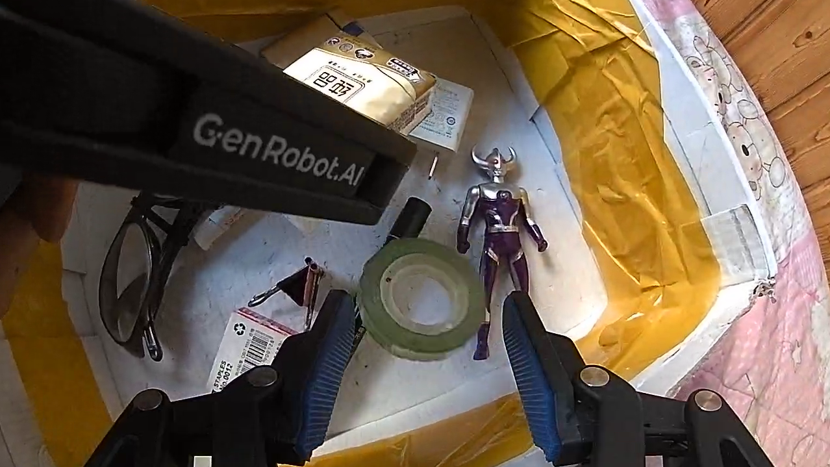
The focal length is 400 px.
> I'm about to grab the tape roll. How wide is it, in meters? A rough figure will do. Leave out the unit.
0.04
